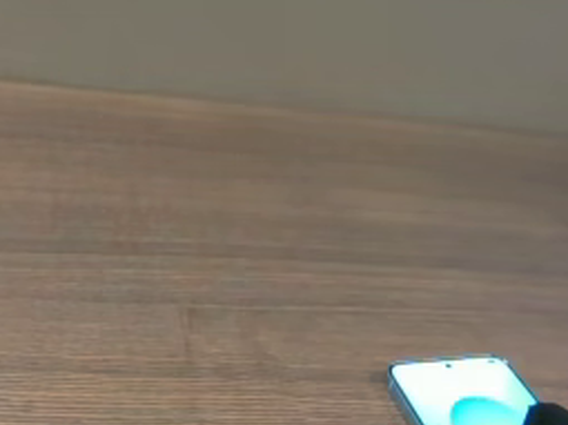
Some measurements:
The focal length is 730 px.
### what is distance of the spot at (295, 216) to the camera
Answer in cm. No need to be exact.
50 cm

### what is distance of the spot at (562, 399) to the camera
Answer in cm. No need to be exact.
40 cm

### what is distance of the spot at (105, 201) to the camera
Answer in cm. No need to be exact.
46 cm

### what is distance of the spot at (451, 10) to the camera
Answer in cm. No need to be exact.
63 cm

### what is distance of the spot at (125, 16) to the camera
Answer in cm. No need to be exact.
57 cm

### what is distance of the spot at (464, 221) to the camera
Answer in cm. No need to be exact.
54 cm

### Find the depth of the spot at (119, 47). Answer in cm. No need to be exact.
58 cm

